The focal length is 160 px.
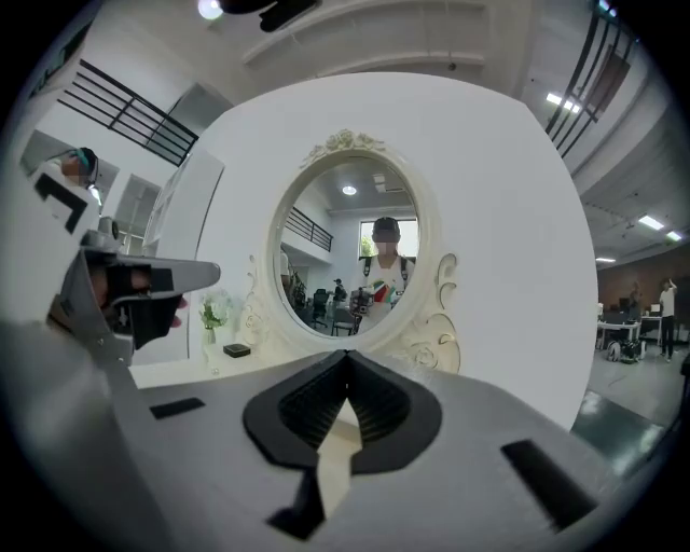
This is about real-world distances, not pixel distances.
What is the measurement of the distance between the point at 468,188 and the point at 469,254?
18.6cm

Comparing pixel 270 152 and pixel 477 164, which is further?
pixel 270 152

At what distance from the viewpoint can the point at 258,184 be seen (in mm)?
614

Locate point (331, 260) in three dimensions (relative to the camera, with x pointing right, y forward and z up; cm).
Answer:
(-4.7, 48.8, 3.8)

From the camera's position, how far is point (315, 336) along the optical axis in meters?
0.41

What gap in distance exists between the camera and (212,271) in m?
0.15

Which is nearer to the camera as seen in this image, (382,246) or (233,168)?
(382,246)

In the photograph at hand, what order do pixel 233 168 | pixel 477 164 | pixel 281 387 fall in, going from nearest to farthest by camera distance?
pixel 281 387 → pixel 477 164 → pixel 233 168

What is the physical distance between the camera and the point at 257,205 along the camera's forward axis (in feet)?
1.93

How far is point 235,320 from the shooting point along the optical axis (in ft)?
1.74

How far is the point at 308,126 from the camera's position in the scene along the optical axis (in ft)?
1.84

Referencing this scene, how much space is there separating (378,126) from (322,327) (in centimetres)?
68.0

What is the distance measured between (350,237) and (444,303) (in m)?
0.31

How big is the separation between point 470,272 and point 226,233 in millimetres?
943

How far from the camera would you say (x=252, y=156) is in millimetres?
697

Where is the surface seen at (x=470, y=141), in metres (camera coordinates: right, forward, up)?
(0.392, 0.355, 0.417)

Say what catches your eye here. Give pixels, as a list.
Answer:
- mirror [350,253]

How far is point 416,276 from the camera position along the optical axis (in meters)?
0.34
